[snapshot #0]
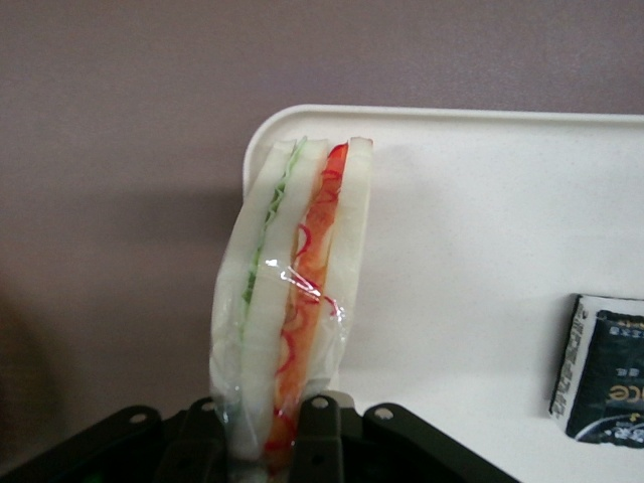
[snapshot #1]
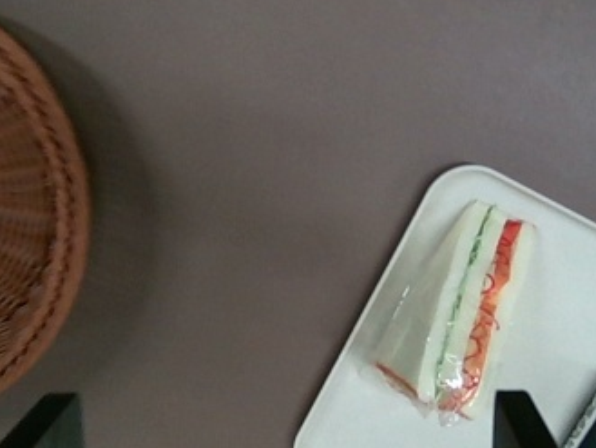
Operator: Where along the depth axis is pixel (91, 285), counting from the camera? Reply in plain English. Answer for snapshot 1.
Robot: 52.1 centimetres.
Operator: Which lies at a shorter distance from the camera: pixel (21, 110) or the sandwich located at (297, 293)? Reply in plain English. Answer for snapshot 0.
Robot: The sandwich located at (297, 293) is closer.
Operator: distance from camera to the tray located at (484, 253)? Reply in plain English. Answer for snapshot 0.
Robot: Its depth is about 21.0 centimetres.
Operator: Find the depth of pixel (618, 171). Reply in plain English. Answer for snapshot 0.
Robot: It's roughly 19.2 centimetres from the lens.
